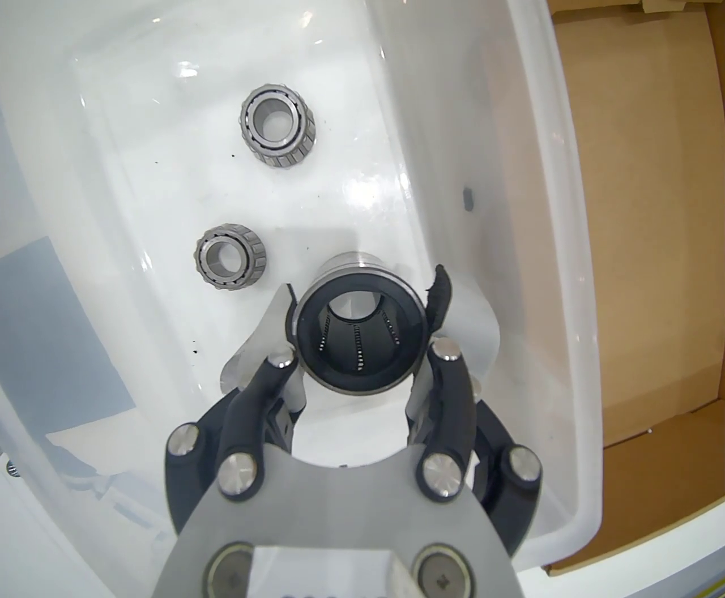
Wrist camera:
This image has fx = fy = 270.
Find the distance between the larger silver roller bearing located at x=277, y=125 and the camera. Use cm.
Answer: It's roughly 14 cm from the lens.
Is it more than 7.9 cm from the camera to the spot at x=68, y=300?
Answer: Yes.
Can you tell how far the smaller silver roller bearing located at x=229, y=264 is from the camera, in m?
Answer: Close to 0.15 m.
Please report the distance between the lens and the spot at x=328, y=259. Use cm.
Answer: I'd estimate 16 cm.
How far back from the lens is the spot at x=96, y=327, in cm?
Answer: Somewhere near 17 cm.
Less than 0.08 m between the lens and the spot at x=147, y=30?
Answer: No.
